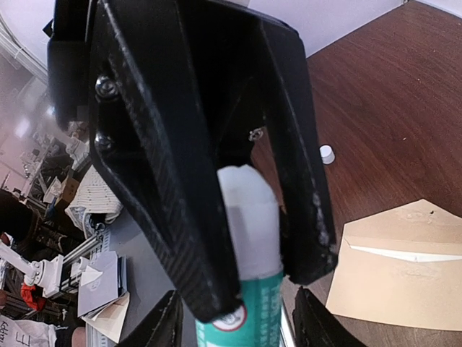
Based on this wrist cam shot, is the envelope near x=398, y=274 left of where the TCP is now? No
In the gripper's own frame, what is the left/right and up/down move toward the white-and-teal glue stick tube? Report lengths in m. right: 0.002, up: 0.062
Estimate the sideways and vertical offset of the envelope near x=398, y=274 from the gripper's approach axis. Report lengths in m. right: 0.208, down: 0.131
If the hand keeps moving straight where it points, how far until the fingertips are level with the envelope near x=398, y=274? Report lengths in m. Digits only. 0.111
